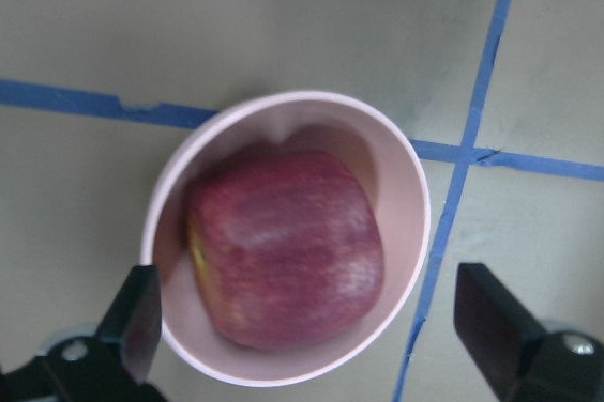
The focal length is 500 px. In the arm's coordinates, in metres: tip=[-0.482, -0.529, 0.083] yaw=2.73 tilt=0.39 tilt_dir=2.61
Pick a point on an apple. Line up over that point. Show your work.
Apple: pixel (284, 238)
Where the gripper would land: (273, 246)
Error right in the picture ≈ 0.005 m
Error up in the picture ≈ 0.002 m
Picture right, in the arm's axes = (cos(yaw), sin(yaw)) = (cos(2.73), sin(2.73)) = (-0.916, 0.400)
Picture up, in the arm's axes = (-sin(yaw), cos(yaw)) = (-0.400, -0.916)
Move = error right × picture right + error up × picture up = 0.005 × (-0.916, 0.400) + 0.002 × (-0.400, -0.916) = (-0.005, 0.000) m
New position = tip + move = (-0.482, -0.529) + (-0.005, 0.000) = (-0.487, -0.529) m
Length of the move = √((-0.005)² + 0.000²) = 0.005 m
Lined up to begin with (within 0.02 m)? 0.005 < 0.02, so yes
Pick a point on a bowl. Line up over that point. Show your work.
Bowl: pixel (331, 123)
Where the gripper would land: (273, 246)
Error right in the picture ≈ 0.037 m
Error up in the picture ≈ 0.039 m
Picture right, in the arm's axes = (cos(yaw), sin(yaw)) = (cos(2.73), sin(2.73)) = (-0.916, 0.400)
Picture up, in the arm's axes = (-sin(yaw), cos(yaw)) = (-0.400, -0.916)
Move = error right × picture right + error up × picture up = 0.037 × (-0.916, 0.400) + 0.039 × (-0.400, -0.916) = (-0.049, -0.021) m
New position = tip + move = (-0.482, -0.529) + (-0.049, -0.021) = (-0.531, -0.550) m
Length of the move = √((-0.049)² + (-0.021)²) = 0.053 m
Lined up to begin with (within 0.02 m)? 0.053 ≥ 0.02, so no
